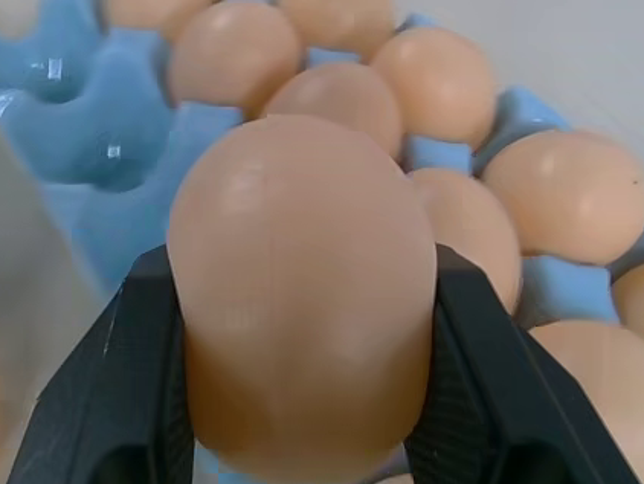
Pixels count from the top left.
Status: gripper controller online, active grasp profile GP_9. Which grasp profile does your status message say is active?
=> GP_9
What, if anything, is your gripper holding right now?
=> My gripper is holding a brown egg between its black fingers.
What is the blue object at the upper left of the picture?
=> An egg tray
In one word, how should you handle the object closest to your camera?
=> Gently
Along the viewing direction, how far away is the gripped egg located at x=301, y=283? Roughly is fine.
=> Estimated at 69 mm.
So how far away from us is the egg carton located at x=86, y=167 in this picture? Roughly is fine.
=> I'd say 183 mm.
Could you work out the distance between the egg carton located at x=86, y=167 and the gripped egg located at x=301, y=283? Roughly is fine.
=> It's about 138 mm.
